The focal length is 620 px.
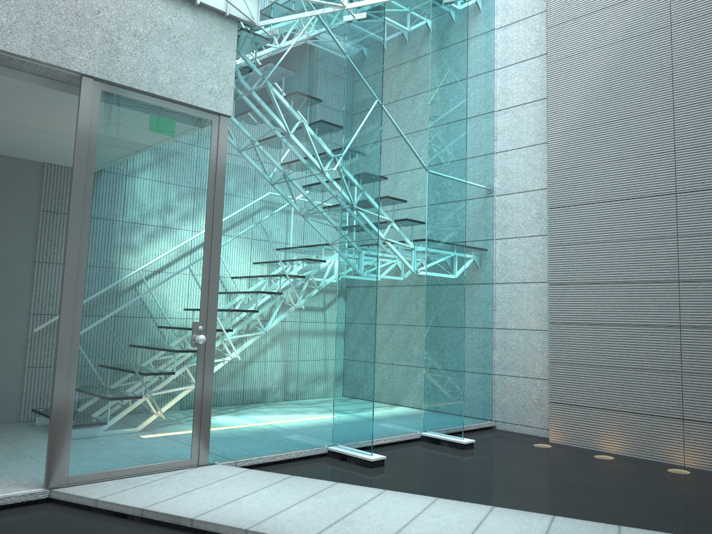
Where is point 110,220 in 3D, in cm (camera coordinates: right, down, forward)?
(-128, -13, 322)

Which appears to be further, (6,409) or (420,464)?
(6,409)

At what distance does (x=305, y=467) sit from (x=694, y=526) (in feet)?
6.84

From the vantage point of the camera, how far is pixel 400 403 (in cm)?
462

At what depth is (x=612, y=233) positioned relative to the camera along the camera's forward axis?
15.3 ft

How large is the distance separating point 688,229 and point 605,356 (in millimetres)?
1090

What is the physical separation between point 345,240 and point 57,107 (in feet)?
6.39

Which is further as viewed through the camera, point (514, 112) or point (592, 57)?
point (514, 112)

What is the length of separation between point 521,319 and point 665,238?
4.62 ft

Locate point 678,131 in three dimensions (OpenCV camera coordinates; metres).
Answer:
(2.29, -0.81, 4.38)

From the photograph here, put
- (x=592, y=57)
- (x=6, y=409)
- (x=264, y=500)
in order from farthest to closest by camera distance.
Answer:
1. (x=592, y=57)
2. (x=6, y=409)
3. (x=264, y=500)

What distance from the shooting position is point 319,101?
168 inches

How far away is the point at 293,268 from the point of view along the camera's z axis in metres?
4.02

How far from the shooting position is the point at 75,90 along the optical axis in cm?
332

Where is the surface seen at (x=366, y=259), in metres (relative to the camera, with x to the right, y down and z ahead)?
(0.07, 0.09, 4.09)

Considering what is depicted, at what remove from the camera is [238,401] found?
367 cm

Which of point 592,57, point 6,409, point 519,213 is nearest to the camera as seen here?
point 6,409

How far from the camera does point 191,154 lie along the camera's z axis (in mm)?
3568

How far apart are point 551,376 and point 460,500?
6.57 feet

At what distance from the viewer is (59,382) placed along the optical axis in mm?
2985

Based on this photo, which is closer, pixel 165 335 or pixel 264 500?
pixel 264 500

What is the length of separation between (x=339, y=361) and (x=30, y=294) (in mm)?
2497

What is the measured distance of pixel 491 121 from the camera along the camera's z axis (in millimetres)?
5713
